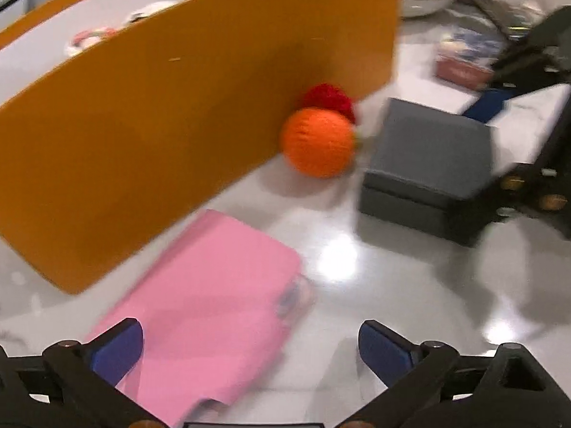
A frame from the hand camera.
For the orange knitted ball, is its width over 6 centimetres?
No

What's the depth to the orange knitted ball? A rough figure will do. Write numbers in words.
Nineteen centimetres

